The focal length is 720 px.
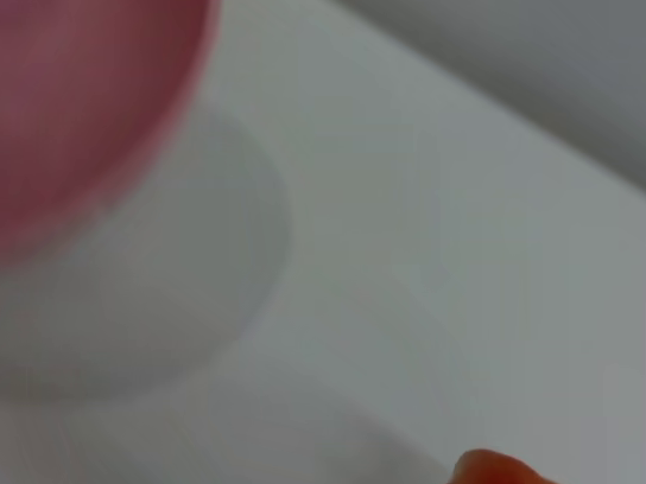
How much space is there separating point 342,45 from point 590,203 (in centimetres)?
16.2

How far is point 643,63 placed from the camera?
0.366 meters

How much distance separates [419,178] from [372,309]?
8.4 centimetres

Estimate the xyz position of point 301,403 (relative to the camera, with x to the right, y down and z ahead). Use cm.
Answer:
(-0.9, 6.6, 29.1)

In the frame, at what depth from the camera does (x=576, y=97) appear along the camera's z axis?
40.1 cm

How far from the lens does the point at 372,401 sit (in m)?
0.299

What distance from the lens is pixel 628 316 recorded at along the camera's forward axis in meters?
0.354

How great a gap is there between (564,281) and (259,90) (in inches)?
7.19

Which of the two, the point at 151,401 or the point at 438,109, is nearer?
the point at 151,401

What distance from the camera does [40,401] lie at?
10.59 inches

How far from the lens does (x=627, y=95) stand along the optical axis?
1.255ft

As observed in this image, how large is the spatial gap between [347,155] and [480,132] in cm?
8.2

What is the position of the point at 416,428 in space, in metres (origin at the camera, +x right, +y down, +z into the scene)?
(0.038, 0.077, 0.296)

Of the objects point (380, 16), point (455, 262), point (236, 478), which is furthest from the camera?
point (380, 16)

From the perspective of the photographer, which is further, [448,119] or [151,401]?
[448,119]

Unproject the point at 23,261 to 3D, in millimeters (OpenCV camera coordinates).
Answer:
(-124, 8, 301)

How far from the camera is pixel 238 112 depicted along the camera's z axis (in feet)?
1.199

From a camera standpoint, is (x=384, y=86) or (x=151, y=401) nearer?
(x=151, y=401)

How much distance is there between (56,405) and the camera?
0.884ft

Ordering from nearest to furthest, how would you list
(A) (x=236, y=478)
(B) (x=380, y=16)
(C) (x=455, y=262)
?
(A) (x=236, y=478) → (C) (x=455, y=262) → (B) (x=380, y=16)

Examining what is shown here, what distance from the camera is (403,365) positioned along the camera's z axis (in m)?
0.311

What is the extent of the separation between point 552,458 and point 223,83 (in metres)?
0.237

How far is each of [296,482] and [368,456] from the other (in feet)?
0.104
